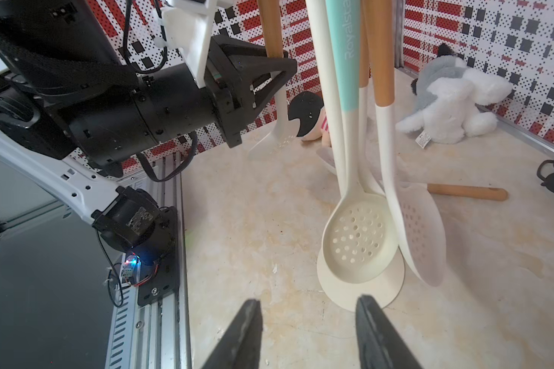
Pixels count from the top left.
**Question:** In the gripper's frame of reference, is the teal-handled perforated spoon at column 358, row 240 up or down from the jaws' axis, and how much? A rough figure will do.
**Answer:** 12 cm down

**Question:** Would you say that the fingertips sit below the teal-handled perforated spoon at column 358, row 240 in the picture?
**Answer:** yes

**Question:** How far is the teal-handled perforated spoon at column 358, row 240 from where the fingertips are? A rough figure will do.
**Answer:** 22 cm

